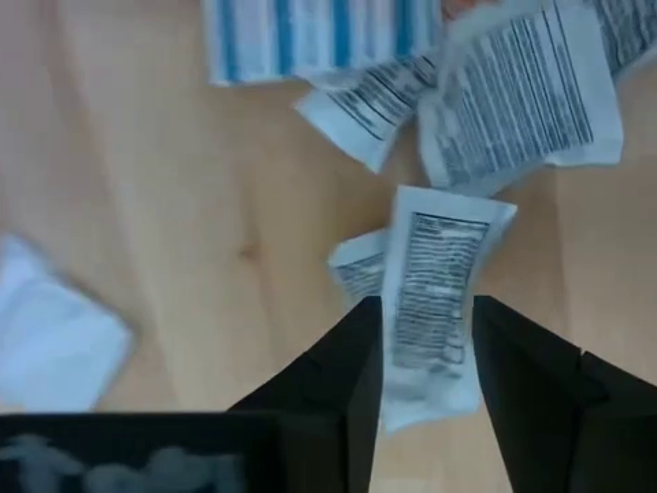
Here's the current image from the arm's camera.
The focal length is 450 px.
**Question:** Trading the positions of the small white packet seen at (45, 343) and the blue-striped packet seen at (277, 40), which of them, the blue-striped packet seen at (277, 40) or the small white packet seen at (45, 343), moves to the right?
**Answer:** the small white packet

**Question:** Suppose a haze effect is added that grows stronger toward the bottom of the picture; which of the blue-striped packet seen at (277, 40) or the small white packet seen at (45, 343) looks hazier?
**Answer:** the small white packet

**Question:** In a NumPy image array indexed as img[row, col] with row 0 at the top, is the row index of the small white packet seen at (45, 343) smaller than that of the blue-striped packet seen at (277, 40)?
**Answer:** no

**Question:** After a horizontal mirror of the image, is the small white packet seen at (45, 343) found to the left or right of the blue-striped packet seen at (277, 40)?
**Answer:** right

